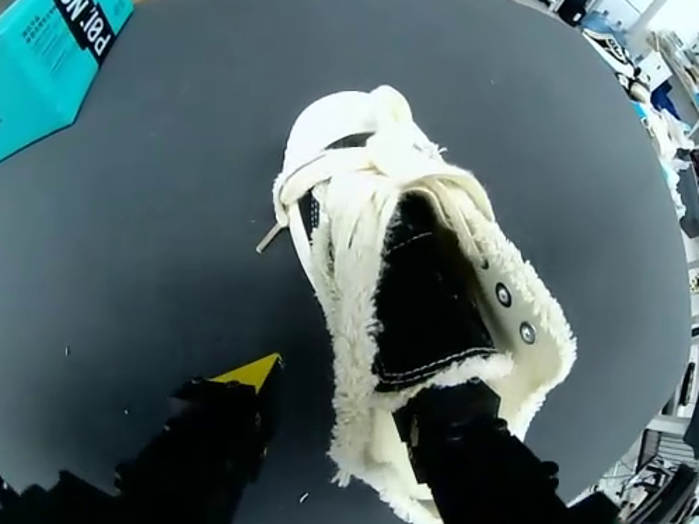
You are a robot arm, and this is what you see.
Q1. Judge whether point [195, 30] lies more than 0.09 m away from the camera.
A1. yes

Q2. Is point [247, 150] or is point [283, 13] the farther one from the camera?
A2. point [283, 13]

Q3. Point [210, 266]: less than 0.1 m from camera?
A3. no

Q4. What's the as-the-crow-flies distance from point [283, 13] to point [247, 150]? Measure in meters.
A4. 0.185

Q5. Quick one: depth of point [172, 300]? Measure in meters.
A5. 0.160

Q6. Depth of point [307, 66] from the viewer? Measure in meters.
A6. 0.206

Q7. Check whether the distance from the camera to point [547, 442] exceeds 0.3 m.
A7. no

